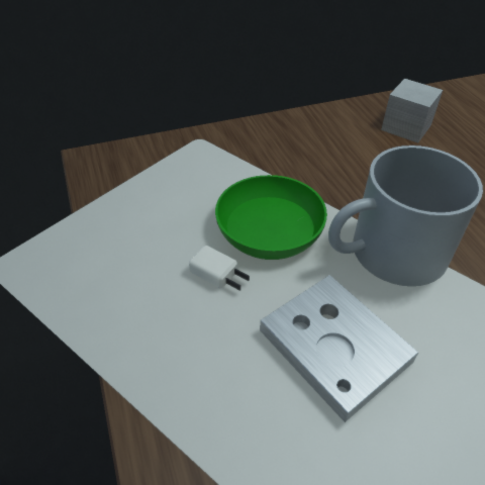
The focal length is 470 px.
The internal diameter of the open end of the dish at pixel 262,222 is 10.1 cm.
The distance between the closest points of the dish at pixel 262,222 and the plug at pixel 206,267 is 1.3 cm.
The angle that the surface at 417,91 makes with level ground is 0°.
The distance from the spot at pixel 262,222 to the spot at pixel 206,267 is 8.7 cm.
